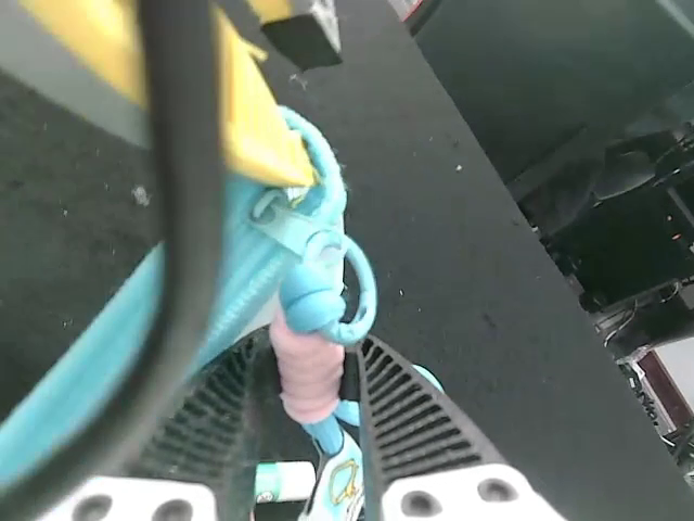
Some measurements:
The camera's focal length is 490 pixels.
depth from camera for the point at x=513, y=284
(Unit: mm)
459
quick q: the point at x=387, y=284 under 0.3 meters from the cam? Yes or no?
no
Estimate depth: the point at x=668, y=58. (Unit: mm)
589
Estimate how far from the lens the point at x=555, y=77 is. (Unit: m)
0.689
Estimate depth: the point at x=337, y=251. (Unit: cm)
11.1
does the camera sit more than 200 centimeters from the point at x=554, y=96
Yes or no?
no
